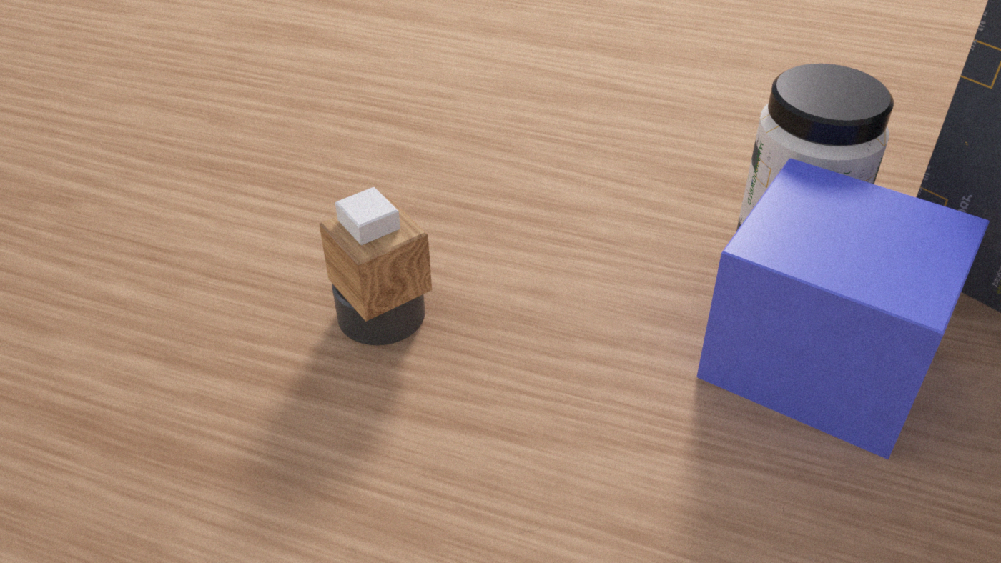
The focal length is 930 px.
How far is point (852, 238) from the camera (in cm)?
41.5
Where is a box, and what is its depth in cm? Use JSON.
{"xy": [836, 302], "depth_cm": 39.1}
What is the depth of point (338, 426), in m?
0.443
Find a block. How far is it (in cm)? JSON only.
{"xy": [377, 266], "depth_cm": 44.0}
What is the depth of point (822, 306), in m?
0.396
